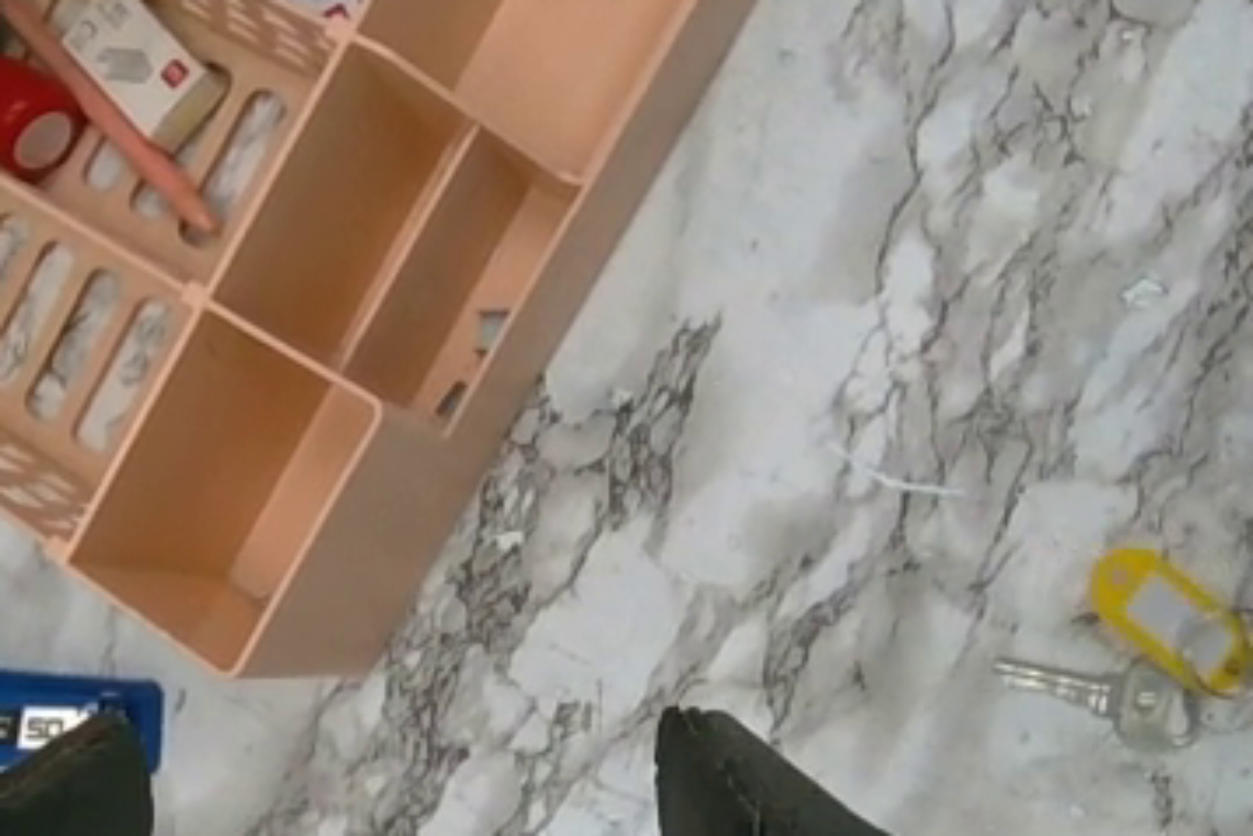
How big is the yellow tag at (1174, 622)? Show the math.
Real size ~ 4.7 cm
Edges: (1098, 563), (1245, 676)
Apparent size = sqrt((1245 - 1098)**2 + (676 - 563)**2) = 185 px
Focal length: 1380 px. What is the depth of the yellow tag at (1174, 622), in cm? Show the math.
Distance from the camera = focal length * real size / apparent size = 1380 * 4.7 / 185 = 35.1 cm
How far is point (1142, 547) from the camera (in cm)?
36.7
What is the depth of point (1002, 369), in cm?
38.2
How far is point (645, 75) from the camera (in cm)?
38.0
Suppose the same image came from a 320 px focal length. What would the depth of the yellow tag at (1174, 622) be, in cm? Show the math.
Distance from the camera = focal length * real size / apparent size = 320 * 4.7 / 185 = 8.1 cm
